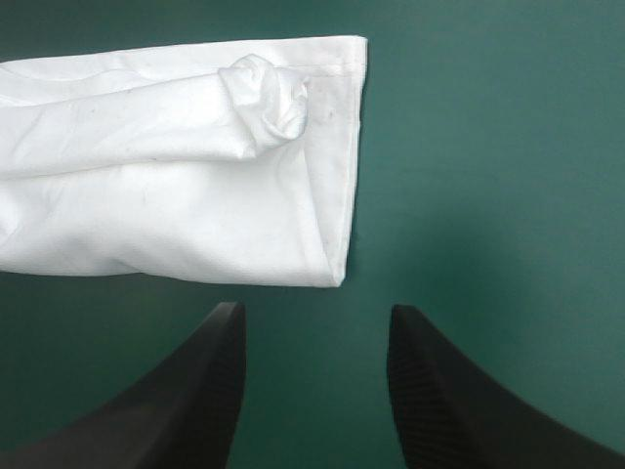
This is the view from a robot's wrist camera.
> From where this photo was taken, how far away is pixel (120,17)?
That's 0.323 meters.
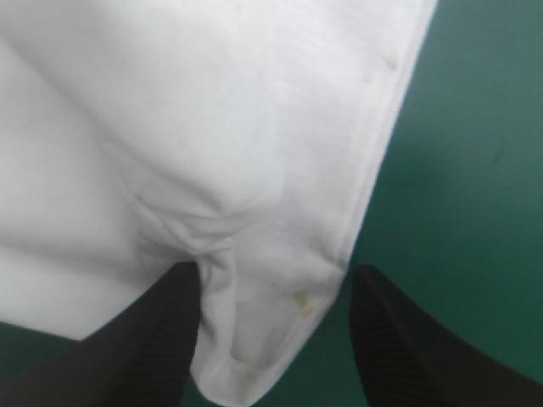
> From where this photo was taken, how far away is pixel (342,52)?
That's 0.107 meters.
